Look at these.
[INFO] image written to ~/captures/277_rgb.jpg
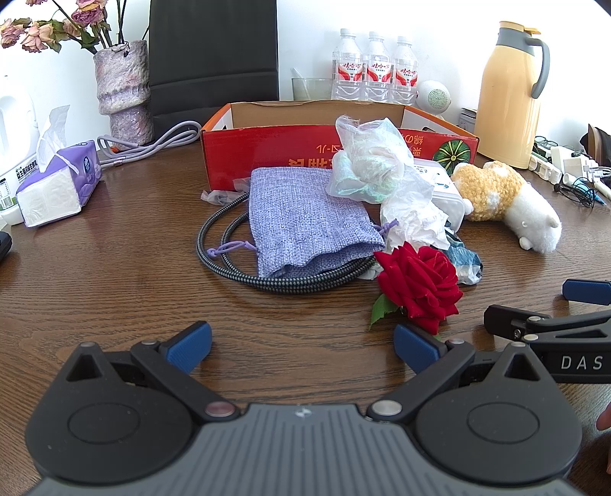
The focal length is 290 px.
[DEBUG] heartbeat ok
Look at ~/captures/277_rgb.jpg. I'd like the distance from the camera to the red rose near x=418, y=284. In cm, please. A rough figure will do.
14 centimetres.
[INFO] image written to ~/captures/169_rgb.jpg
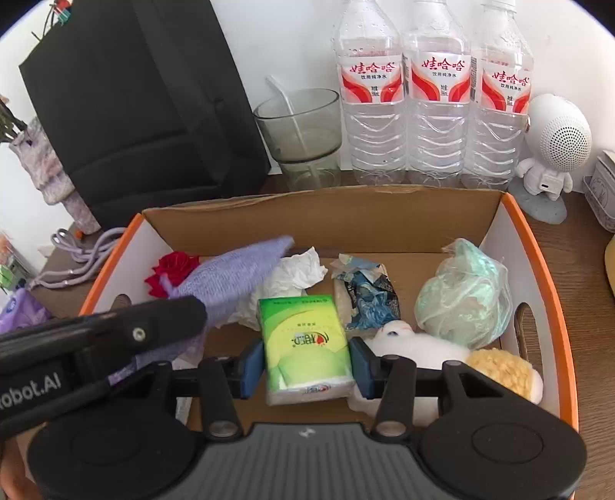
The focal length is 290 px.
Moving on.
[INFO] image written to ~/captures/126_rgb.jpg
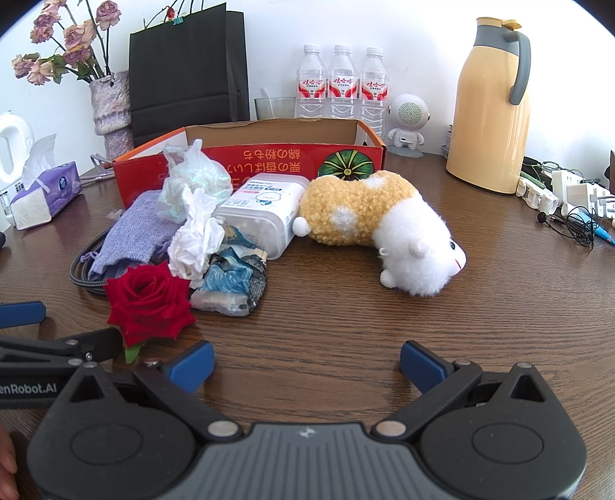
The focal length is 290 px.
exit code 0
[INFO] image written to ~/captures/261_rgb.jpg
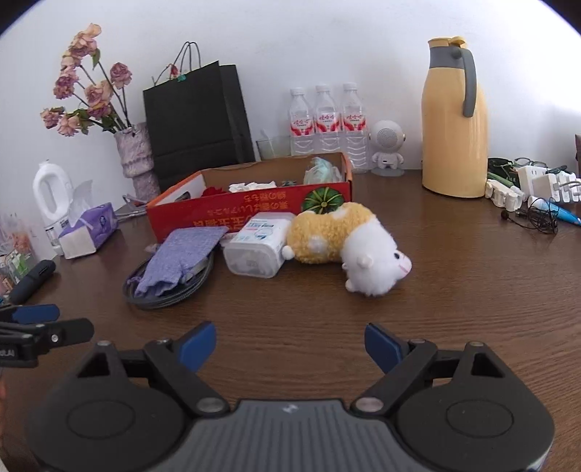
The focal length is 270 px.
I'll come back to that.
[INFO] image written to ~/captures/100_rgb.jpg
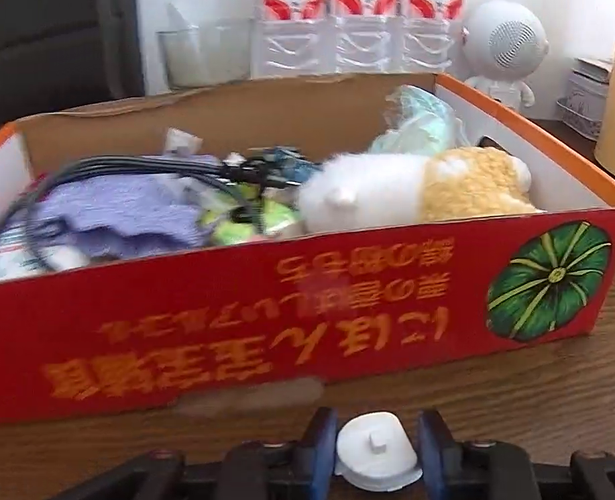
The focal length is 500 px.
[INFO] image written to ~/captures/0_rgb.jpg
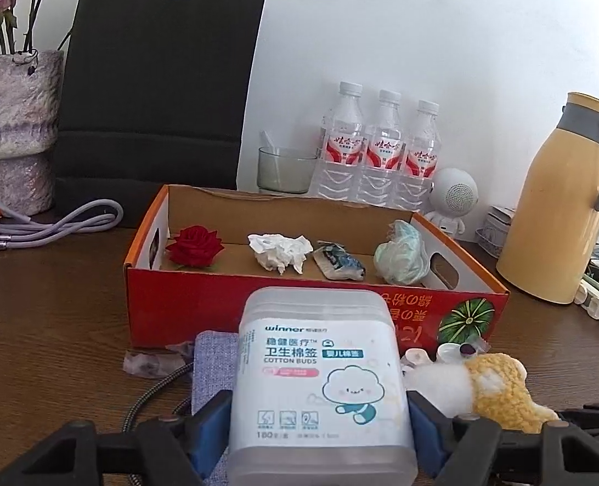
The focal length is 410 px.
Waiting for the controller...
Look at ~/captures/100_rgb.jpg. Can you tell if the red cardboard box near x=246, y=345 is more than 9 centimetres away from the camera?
Yes.
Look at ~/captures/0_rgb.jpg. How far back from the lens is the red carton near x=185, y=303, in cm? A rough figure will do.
29 centimetres.
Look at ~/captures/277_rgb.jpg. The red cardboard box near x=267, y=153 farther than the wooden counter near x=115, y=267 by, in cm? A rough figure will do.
8 centimetres.
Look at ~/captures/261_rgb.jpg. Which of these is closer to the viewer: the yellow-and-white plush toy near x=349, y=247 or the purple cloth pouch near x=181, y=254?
The yellow-and-white plush toy.
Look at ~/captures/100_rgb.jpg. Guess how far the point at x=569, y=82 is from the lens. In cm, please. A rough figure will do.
48 centimetres.
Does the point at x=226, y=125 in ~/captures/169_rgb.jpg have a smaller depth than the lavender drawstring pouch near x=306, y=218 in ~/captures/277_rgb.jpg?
No.
